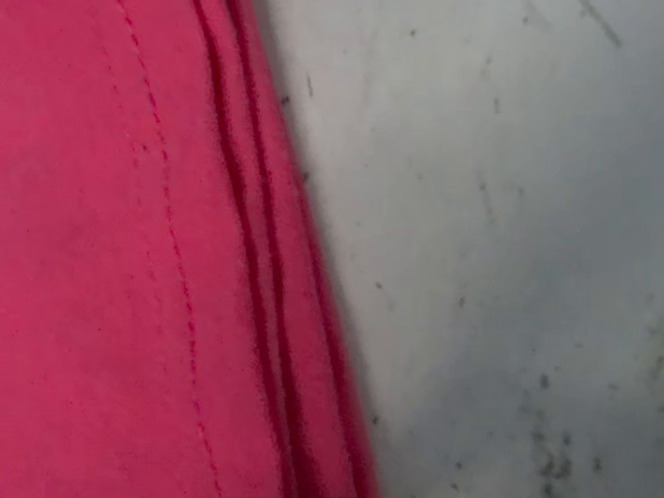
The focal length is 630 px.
Distance of point (349, 81) from the lens? Tell me briefly. Answer: I'd say 107 millimetres.
Distance of point (219, 318) from the lens? Tell me briefly. Answer: I'd say 100 millimetres.
Distance of point (616, 266) from the lens? Tell me briefly. Answer: I'd say 92 millimetres.
Distance of point (338, 425) from the lens? Tell me briefly. Answer: I'd say 96 millimetres.
Distance of point (625, 378) from the lens? Tell me briefly. Answer: I'd say 89 millimetres.
Distance of point (158, 10) from the lens? Tell me briefly. Answer: I'd say 106 millimetres.
I'd like to know the distance between point (349, 81) and point (158, 10). Tell me briefly. Answer: About 33 millimetres apart.
Can you estimate how far point (625, 378) is from point (219, 318)? Tell me briefly. Answer: ~61 millimetres
